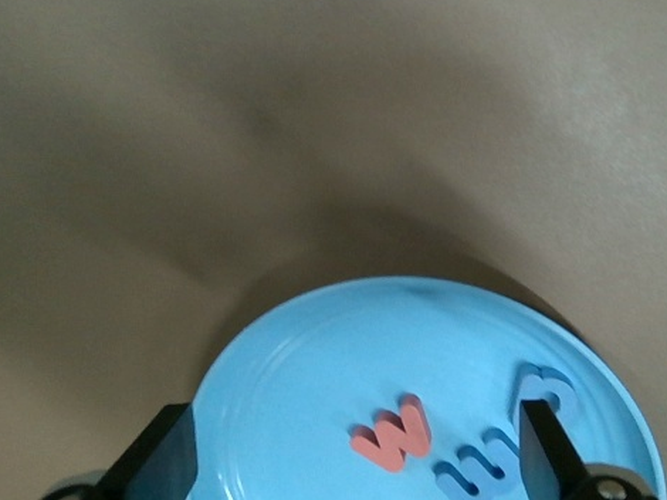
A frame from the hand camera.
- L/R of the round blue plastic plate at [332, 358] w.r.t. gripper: Left
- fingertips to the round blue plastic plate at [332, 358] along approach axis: 69 mm
